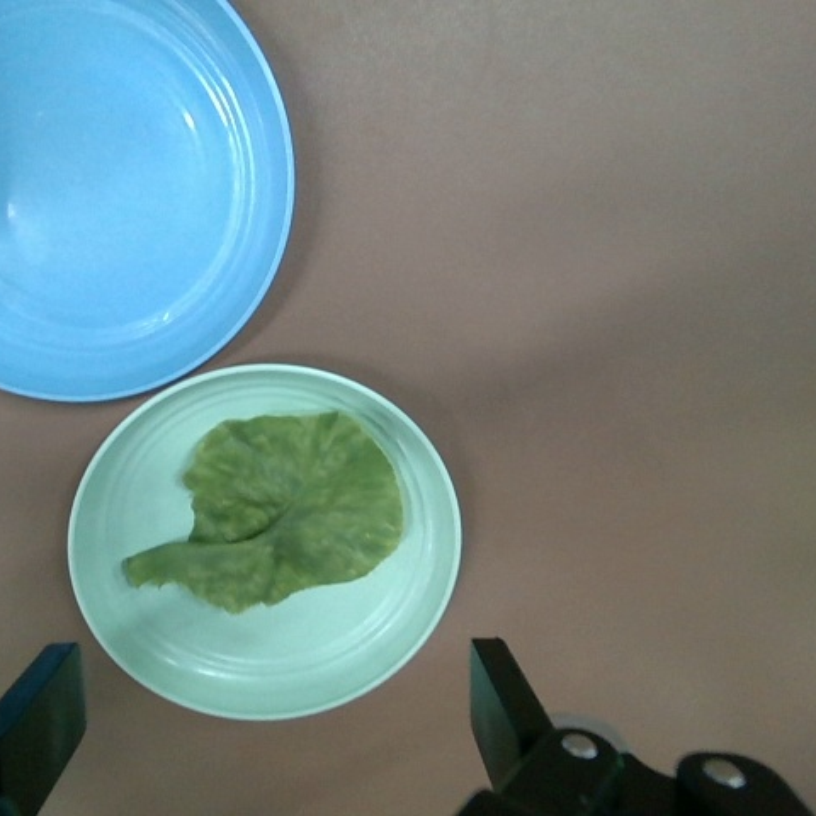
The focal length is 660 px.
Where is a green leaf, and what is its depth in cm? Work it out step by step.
Location: (296, 493)
Edge pixels: (234, 421), (279, 600)
Size in pixels = sqrt((279 - 234)^2 + (600 - 421)^2) = 185 px
Physical size: about 9.9 cm
Distance = focal length * physical size / size in pixels = 660 * 9.9 / 185 = 35.3 cm
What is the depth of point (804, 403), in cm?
36.3
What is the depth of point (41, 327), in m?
0.310
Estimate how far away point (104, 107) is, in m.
0.287
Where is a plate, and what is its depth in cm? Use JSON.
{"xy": [305, 655], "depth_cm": 36.6}
